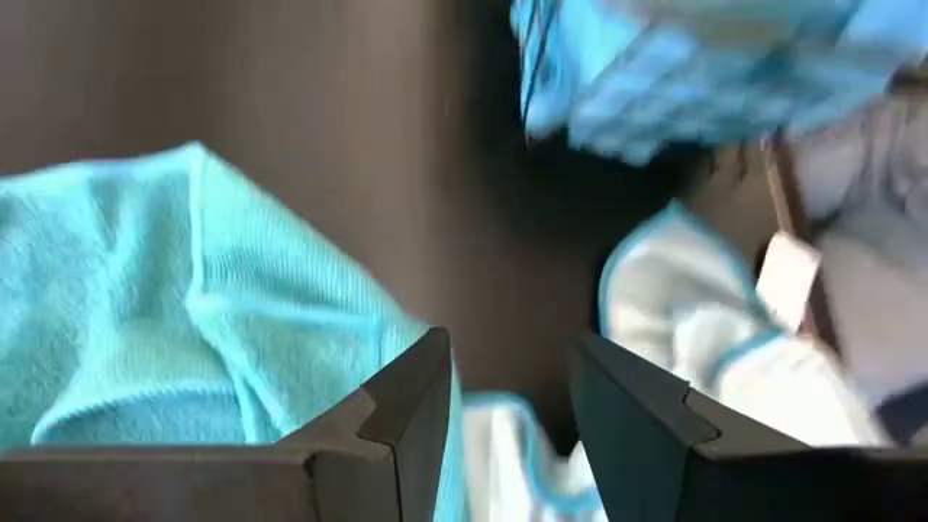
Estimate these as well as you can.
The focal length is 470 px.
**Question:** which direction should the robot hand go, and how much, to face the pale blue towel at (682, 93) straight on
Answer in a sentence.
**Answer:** It needs 0.083 m to the right and 0.056 m up.

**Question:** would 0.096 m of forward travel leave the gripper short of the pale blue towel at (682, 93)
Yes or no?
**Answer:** Yes.

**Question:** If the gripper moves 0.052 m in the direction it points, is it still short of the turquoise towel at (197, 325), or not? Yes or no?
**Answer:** Yes.

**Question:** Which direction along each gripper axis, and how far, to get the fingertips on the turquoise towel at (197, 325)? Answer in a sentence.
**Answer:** The TCP reaches the turquoise towel at (197, 325) after a tool-frame translation of 0.118 m to the left, 0.030 m down and 0.069 m forward.

